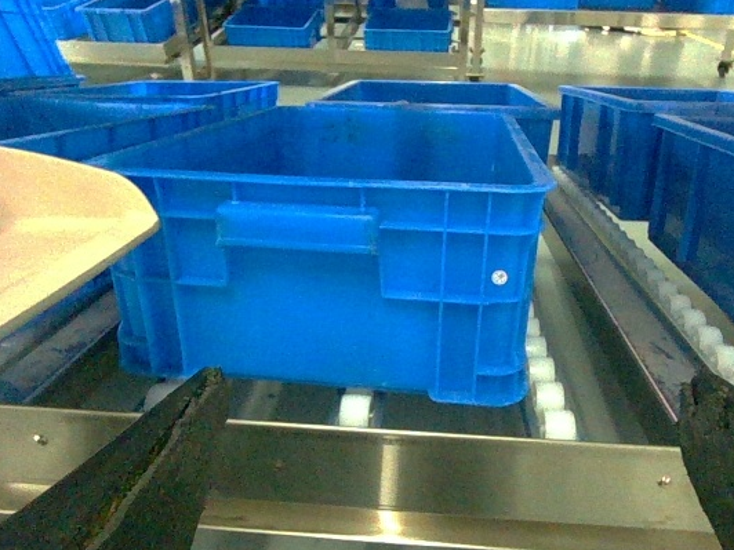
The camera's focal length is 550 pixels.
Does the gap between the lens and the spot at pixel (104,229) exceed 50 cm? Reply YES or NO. NO
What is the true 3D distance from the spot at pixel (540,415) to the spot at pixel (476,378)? Roughly 6.9 cm
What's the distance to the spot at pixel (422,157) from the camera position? Roughly 75.9 cm
